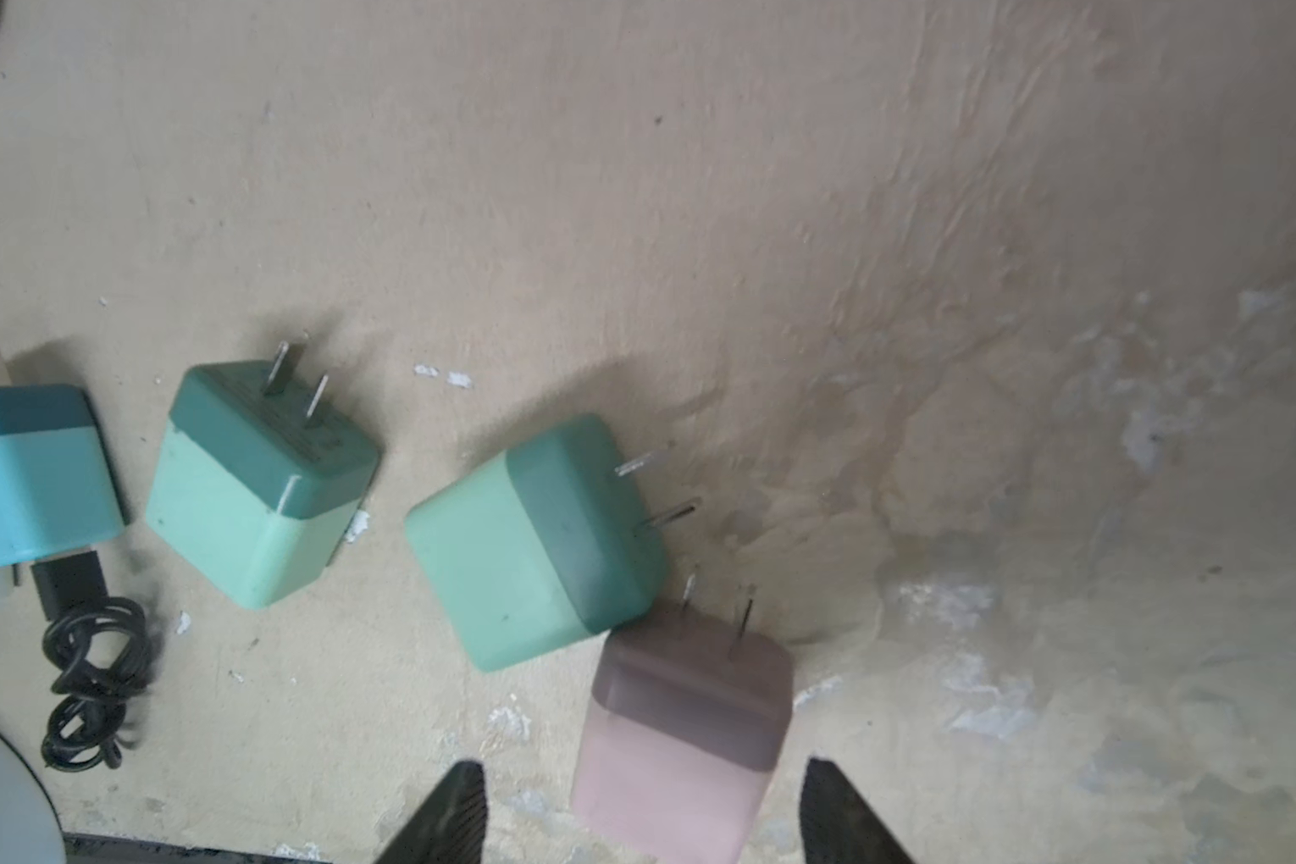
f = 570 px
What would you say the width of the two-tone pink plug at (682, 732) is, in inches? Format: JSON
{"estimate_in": 1.5}

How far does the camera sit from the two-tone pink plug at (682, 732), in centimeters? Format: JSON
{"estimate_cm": 11.2}

